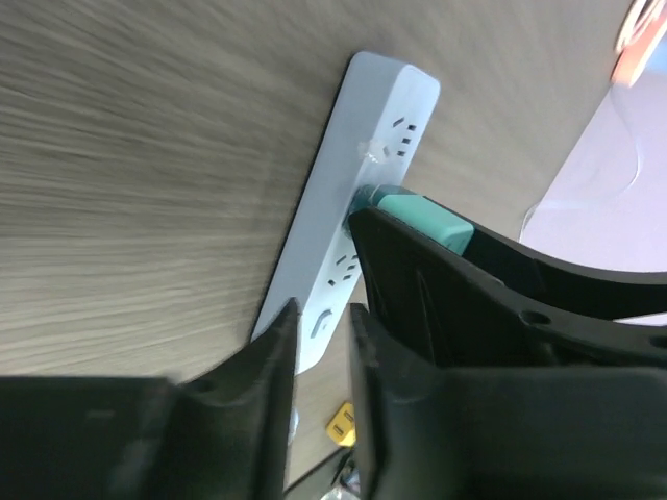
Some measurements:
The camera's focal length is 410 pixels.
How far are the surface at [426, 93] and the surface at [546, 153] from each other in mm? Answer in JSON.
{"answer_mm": 490}
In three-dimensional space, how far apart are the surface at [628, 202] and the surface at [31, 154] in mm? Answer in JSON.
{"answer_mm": 857}
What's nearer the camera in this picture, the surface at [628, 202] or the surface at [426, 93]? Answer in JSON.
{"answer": "surface at [426, 93]"}
